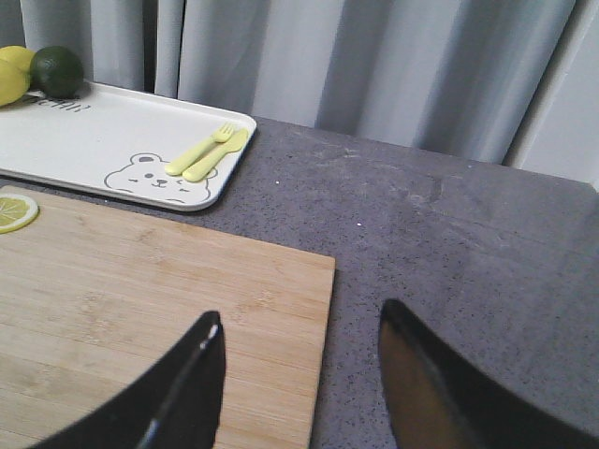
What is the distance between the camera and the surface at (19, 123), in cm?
57.7 cm from the camera.

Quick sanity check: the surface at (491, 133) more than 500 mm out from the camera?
yes

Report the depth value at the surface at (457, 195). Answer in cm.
The surface at (457, 195) sits about 61.6 cm away.

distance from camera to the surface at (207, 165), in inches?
I'd say 22.1 in.

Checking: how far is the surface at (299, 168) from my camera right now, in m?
The surface at (299, 168) sits about 0.611 m away.

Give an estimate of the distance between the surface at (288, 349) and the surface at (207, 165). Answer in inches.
~11.5 in

